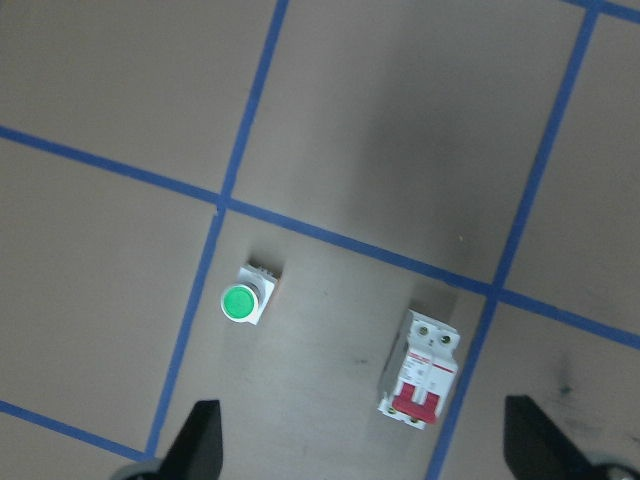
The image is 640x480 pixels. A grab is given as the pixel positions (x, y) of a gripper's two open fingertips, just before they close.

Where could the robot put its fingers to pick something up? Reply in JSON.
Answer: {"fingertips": [[382, 354], [454, 386]]}

